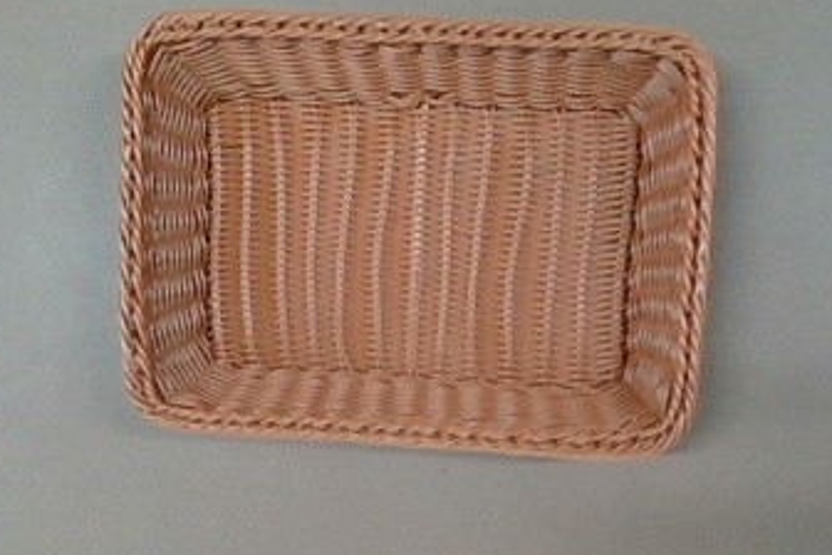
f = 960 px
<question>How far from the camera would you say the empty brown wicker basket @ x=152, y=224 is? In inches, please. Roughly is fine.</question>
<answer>23 in</answer>
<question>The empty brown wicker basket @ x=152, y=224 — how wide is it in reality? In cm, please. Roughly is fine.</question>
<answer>35 cm</answer>
